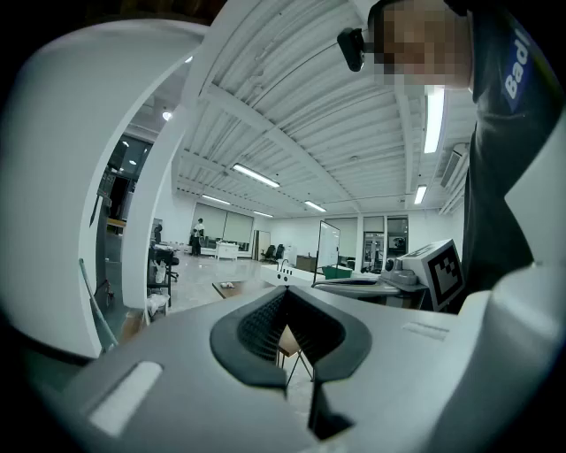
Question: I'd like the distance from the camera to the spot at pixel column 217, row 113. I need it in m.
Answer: about 1.554 m

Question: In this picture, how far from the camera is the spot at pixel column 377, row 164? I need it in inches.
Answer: about 88.0 in

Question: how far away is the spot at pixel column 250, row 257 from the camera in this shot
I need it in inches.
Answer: about 252.3 in

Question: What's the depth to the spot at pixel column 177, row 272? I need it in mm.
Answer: about 2627 mm

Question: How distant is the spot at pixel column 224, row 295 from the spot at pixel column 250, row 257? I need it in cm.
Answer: about 576.2 cm

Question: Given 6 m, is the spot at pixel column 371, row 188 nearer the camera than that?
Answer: yes

